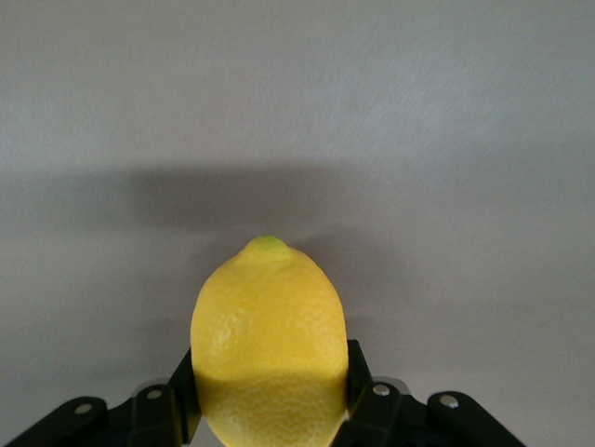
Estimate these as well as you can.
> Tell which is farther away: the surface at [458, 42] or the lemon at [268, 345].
The surface at [458, 42].
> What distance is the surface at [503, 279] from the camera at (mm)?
About 168 millimetres.
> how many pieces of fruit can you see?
there's just one piece of fruit.
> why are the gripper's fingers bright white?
they aren't white, the gripper's fingers are black.
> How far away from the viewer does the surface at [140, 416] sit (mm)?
About 101 millimetres.
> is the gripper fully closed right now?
no, its fingers are held partly open around a lemon.
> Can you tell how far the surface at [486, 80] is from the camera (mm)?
About 151 millimetres.
